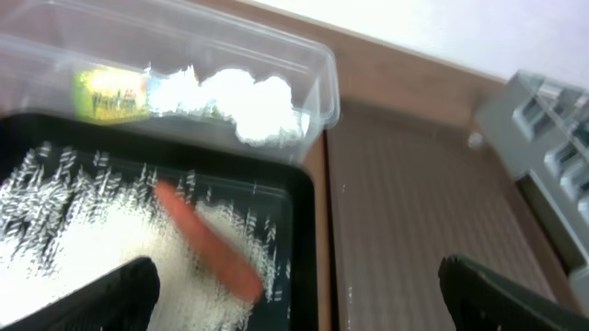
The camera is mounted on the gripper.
Input: Could you check which is nearer to the camera, the black tray at <269, 187> or the carrot at <234, 271>?
Output: the carrot
Input: I'm wondering whether the carrot at <234, 271> is less wide than 2 inches.
Output: yes
Input: If you measured the carrot at <234, 271> with a tape, what would you get along its longest side?
Output: 5.1 inches
